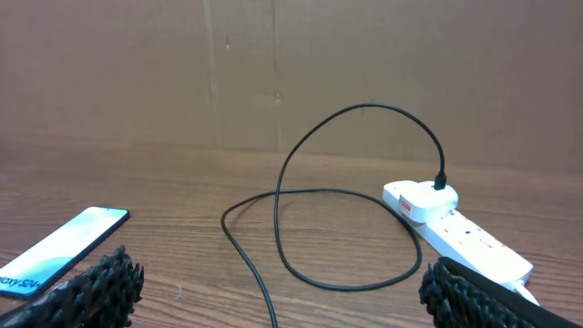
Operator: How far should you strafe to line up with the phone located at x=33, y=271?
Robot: Left: 0.296 m
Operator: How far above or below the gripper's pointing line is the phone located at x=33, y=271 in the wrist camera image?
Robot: Down: 0.184 m
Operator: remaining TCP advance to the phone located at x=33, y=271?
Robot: 0.181 m
